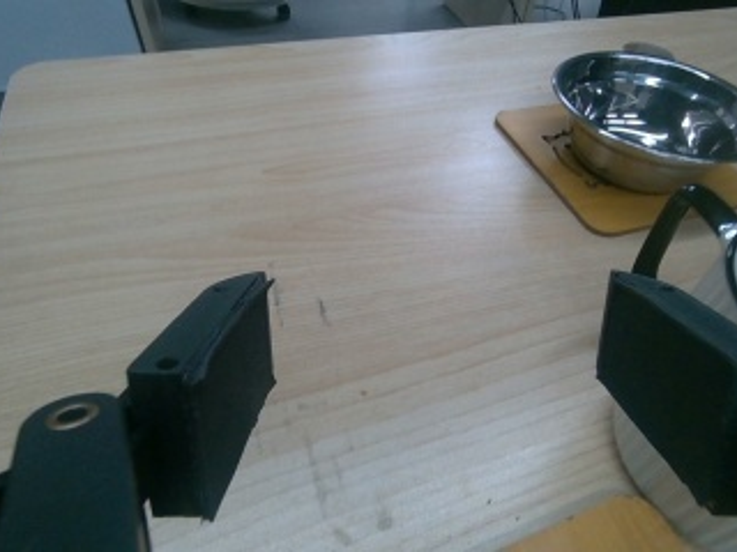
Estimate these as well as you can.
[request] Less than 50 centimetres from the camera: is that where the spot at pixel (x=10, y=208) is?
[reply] yes
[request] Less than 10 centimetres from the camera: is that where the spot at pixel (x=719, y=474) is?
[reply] yes
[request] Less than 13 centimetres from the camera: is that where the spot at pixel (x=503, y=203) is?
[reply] no
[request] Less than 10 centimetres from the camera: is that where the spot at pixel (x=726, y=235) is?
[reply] no
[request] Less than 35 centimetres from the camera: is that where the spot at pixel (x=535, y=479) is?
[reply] yes
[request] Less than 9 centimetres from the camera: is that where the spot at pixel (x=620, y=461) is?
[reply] no
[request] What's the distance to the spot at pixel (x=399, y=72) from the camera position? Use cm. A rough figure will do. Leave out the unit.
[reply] 42
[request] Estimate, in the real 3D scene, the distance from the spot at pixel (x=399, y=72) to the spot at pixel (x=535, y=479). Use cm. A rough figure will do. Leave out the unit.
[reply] 34
